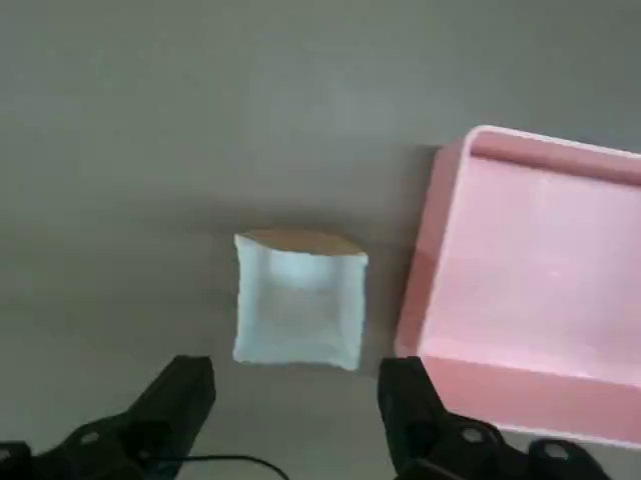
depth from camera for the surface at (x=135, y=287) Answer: around 0.401 m
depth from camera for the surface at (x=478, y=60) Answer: around 0.362 m
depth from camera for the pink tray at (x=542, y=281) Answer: around 0.406 m
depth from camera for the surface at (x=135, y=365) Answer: around 0.419 m
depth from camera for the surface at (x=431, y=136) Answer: around 0.376 m
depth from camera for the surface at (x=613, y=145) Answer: around 0.380 m
